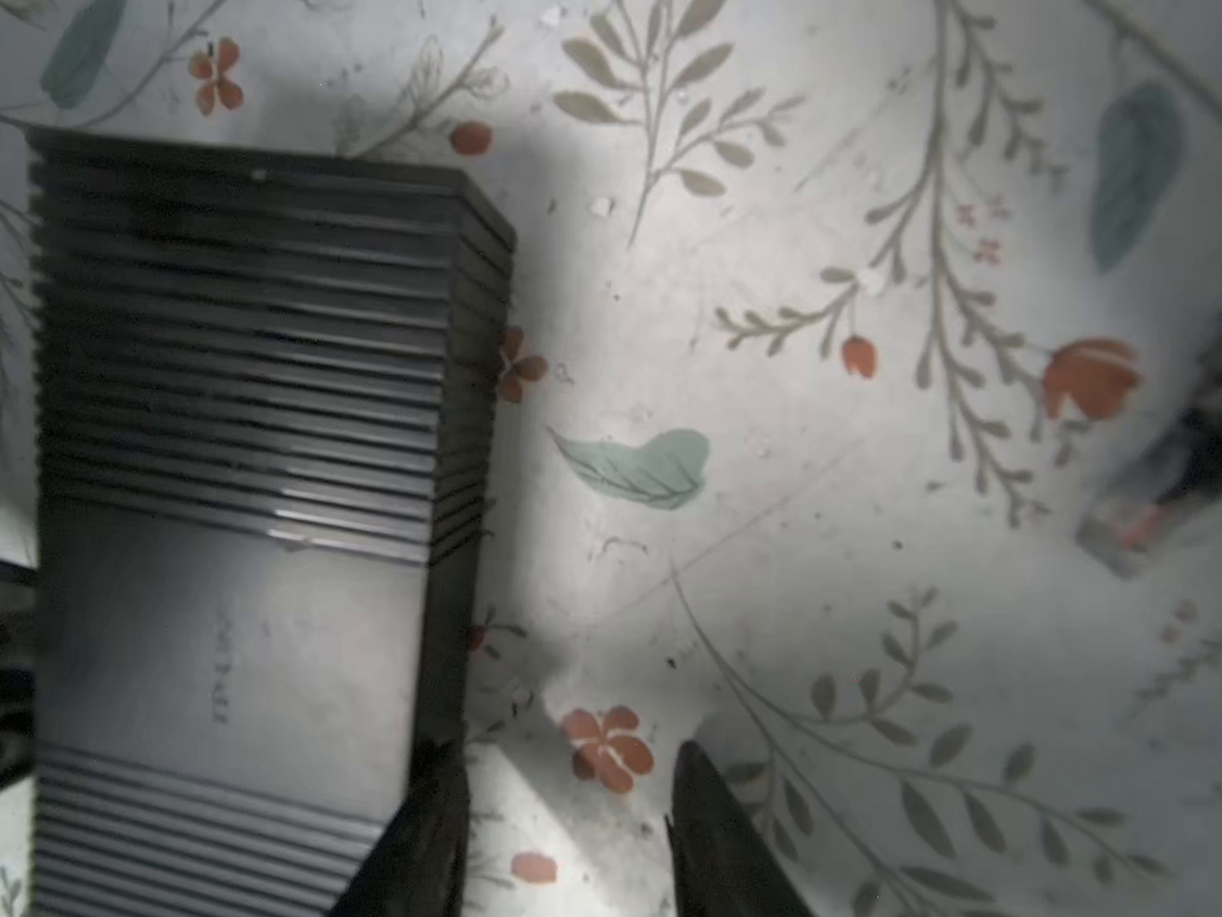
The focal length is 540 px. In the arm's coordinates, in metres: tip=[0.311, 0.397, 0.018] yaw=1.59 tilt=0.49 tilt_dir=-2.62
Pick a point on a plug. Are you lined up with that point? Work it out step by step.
Plug: at (1132, 511)
Spot straight below the gripper: (573, 749)
Error right in the image ≈ 0.084 m
Error up in the image ≈ 0.045 m
Image right, in the arm's axes = (cos(yaw), sin(yaw)) = (cos(1.59), sin(1.59)) = (-0.019, 1.000)
Image up, in the arm's axes = (-sin(yaw), cos(yaw)) = (-1.000, -0.019)
Move = error right × image right + error up × image up = 0.084 × (-0.019, 1.000) + 0.045 × (-1.000, -0.019) = (-0.047, 0.083) m
Goal = tip + move = (0.311, 0.397) + (-0.047, 0.083) = (0.264, 0.480) m
Length of the move = √((-0.047)² + 0.083²) = 0.095 m
Lined up (within 0.02 m)? 0.095 ≥ 0.02, so no
